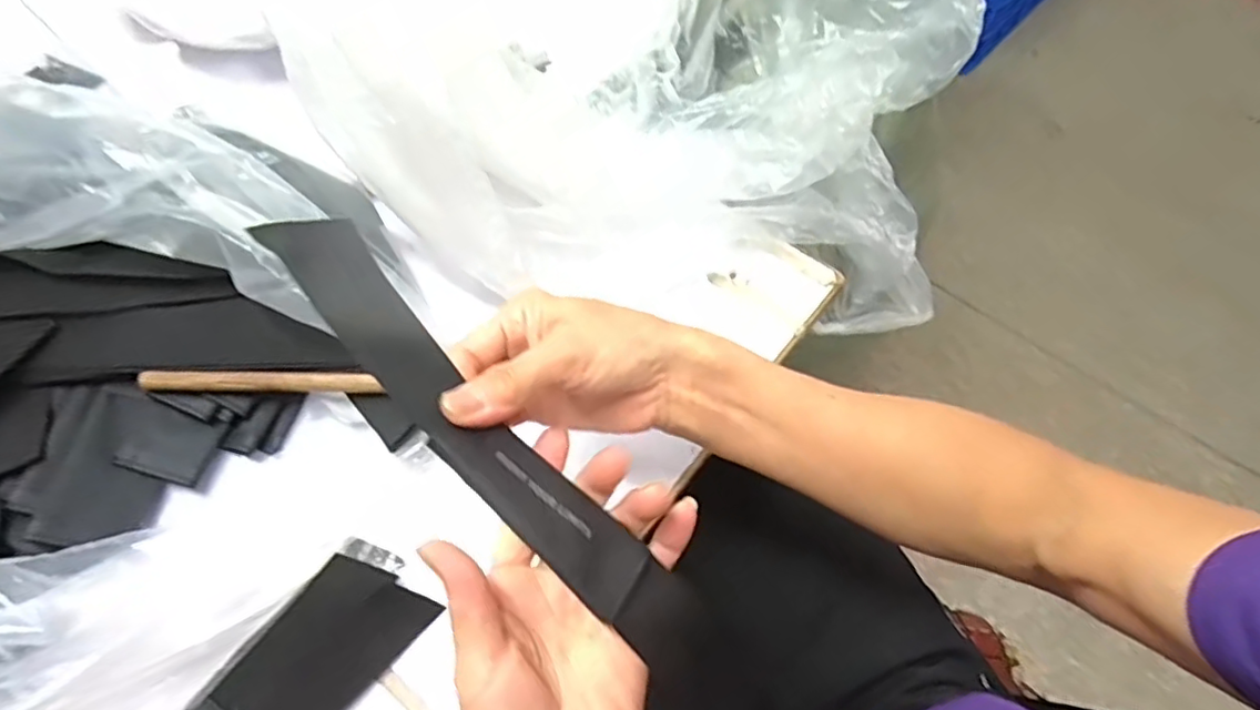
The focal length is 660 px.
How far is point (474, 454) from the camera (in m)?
0.270
